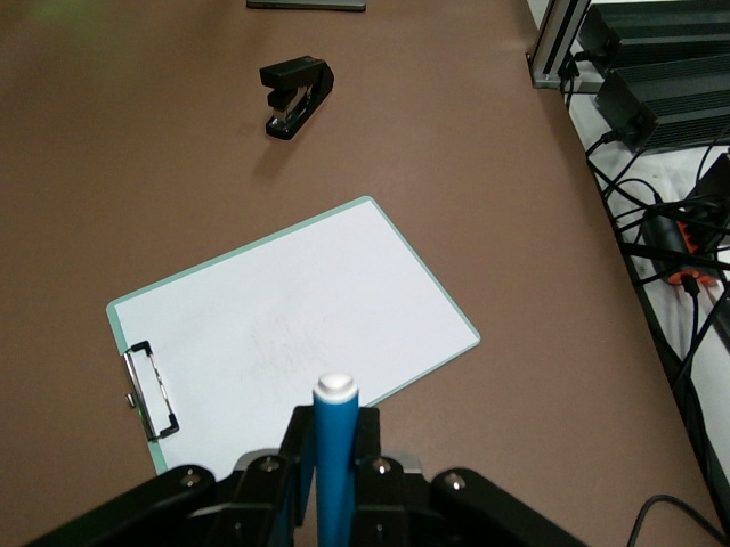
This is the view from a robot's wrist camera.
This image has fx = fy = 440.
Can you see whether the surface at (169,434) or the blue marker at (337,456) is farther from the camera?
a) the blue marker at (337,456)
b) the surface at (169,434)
b

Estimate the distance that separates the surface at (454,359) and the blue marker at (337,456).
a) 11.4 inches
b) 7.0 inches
a

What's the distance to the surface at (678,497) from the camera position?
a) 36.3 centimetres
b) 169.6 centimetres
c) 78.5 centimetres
a

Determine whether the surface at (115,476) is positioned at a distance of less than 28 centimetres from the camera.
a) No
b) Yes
a

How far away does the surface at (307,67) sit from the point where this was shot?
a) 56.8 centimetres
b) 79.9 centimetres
a

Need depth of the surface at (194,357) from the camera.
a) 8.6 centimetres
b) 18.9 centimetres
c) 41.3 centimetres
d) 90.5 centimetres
c

